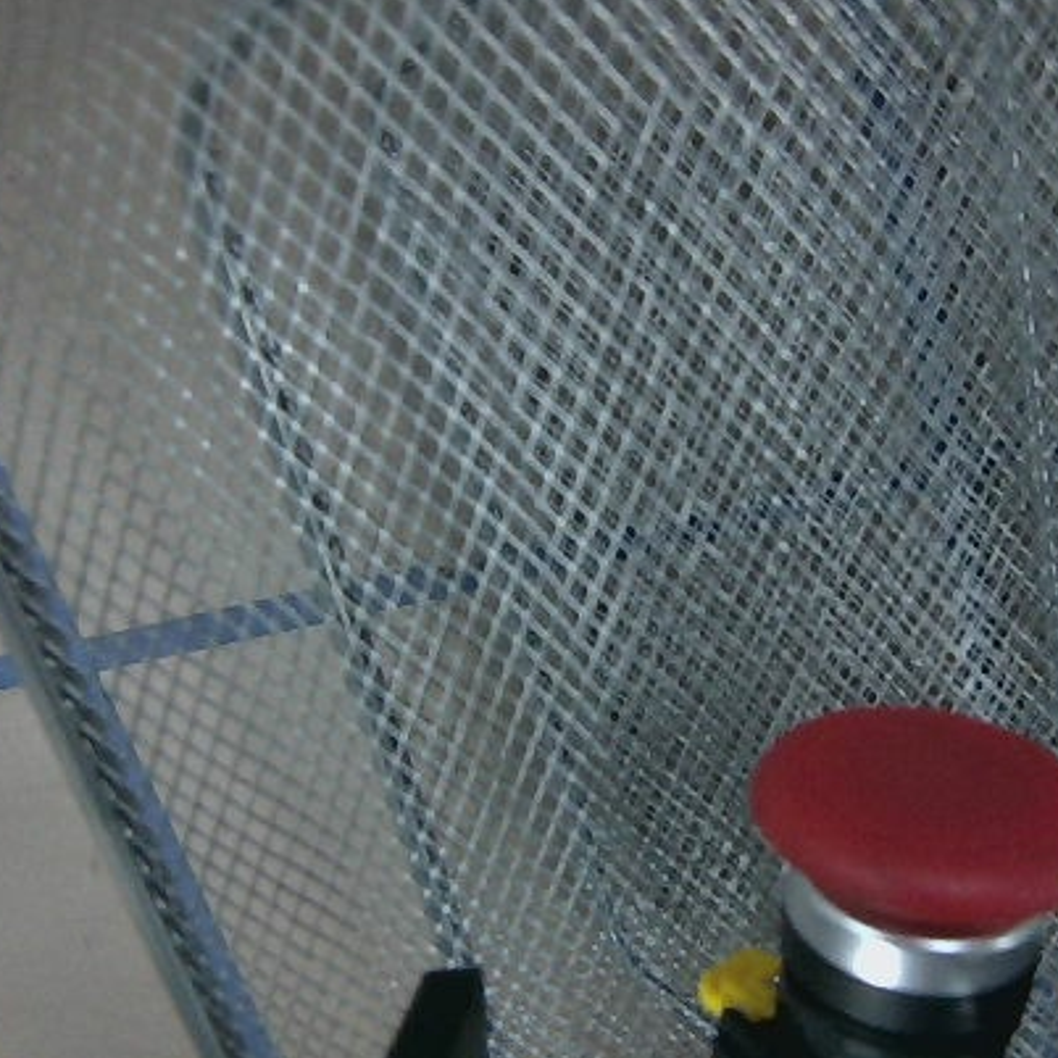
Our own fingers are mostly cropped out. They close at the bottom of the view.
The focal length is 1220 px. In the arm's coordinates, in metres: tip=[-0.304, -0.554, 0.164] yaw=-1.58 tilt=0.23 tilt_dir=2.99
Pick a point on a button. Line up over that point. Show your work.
Button: at (930, 832)
Spot straight below the gripper: (762, 841)
Error right in the image ~ 0.026 m
Error up in the image ~ 0.006 m
Image right, in the arm's axes = (cos(yaw), sin(yaw)) = (cos(-1.58), sin(-1.58)) = (-0.009, -1.000)
Image up, in the arm's axes = (-sin(yaw), cos(yaw)) = (1.000, -0.009)
Move = error right * image right + error up * image up = 0.026 * (-0.009, -1.000) + 0.006 * (1.000, -0.009) = (0.006, -0.026) m
New position = tip + move = (-0.304, -0.554) + (0.006, -0.026) = (-0.298, -0.580) m
Length of the move = sqrt(0.006**2 + (-0.026)**2) = 0.027 m
Lined up already (within 0.02 m)? 0.027 >= 0.02, so no
